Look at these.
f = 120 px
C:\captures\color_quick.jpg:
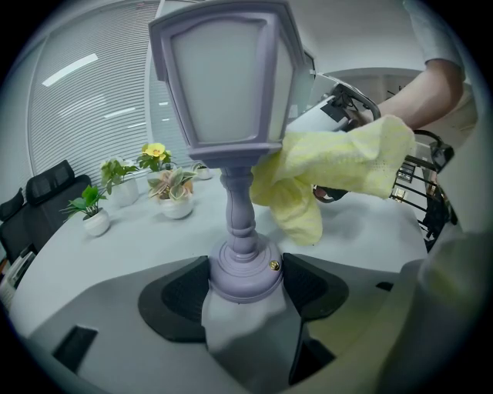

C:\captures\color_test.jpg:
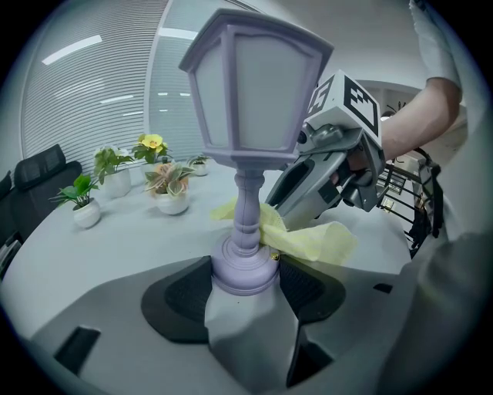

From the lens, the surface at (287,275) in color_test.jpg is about 78 millimeters away.
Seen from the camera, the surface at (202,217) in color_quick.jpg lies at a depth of 193 millimeters.
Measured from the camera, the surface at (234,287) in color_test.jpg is 83 millimeters away.
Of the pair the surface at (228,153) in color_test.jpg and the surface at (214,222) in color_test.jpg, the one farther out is the surface at (214,222) in color_test.jpg.
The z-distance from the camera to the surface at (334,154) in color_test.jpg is 89 millimeters.
